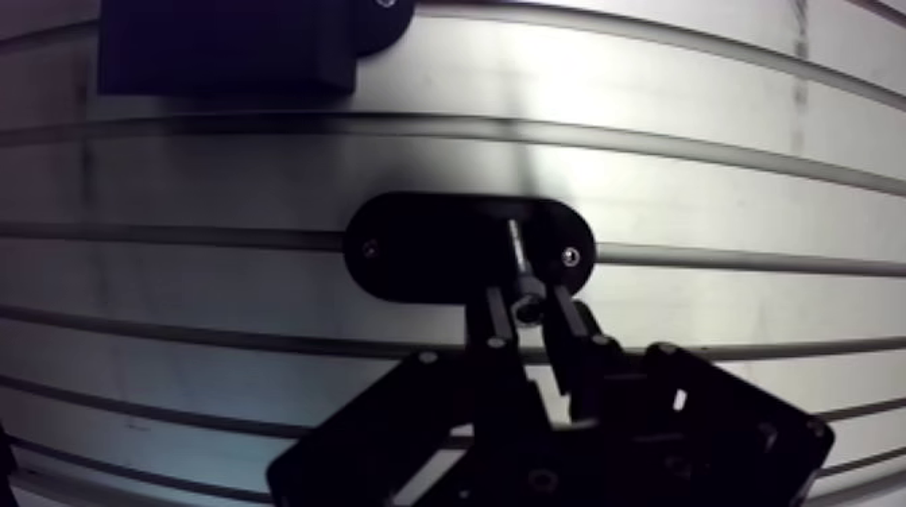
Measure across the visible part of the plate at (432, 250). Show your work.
Physical size ≈ 10.4 cm
Edges: (343, 245), (596, 254)
Apparent size = √((596 − 343)² + (254 − 245)²) = 253 px
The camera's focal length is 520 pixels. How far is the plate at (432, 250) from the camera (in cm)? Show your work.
Distance = focal length × physical size ÷ apparent size = 520 × 10.4 ÷ 253 = 21.4 cm
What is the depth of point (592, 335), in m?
0.147
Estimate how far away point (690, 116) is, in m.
0.202
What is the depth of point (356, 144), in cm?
20.7
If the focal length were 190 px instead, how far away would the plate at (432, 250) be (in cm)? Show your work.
Distance = focal length × physical size ÷ apparent size = 190 × 10.4 ÷ 253 = 7.8 cm
